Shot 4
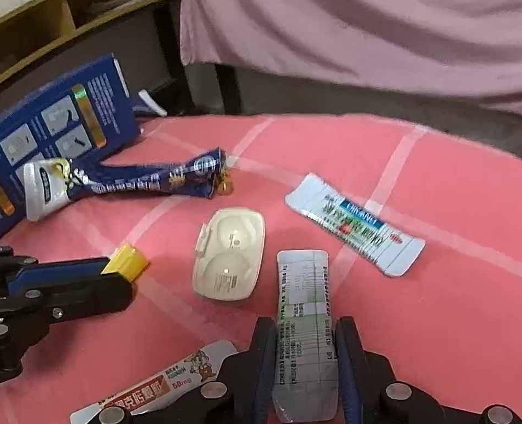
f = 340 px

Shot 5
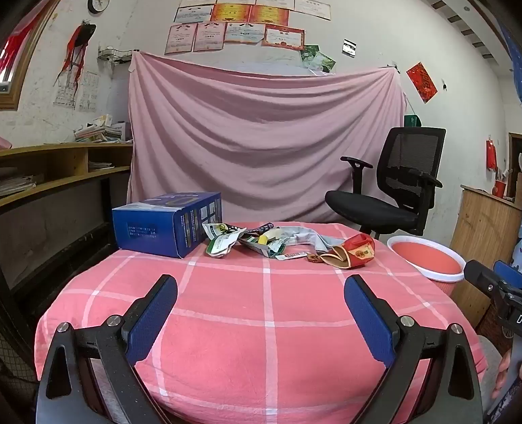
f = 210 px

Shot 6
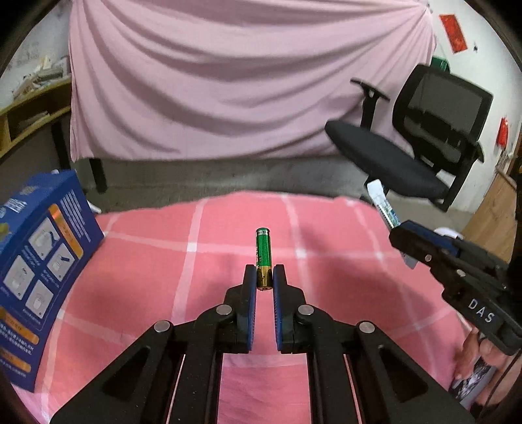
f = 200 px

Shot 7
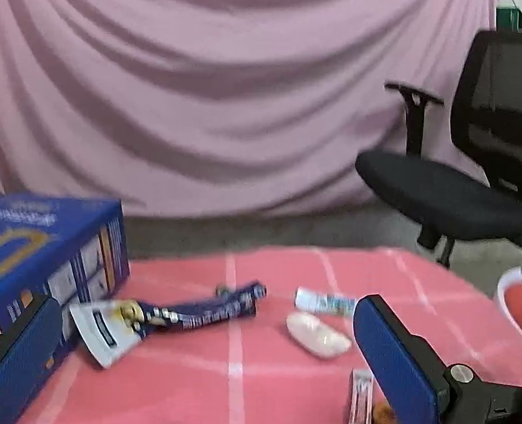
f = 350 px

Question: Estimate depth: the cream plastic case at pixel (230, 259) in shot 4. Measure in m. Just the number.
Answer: 0.149

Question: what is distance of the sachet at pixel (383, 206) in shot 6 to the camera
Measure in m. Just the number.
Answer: 0.143

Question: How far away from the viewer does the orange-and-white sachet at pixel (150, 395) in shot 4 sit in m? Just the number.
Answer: 0.107

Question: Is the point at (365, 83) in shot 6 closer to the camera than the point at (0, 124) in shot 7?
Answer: Yes.

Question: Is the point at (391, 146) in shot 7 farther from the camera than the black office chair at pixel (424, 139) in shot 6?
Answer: Yes.

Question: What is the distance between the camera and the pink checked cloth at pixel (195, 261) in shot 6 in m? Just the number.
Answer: 0.163

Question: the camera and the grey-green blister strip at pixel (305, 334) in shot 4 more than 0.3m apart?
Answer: No.

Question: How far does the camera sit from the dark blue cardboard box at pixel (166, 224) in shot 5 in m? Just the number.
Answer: 0.274

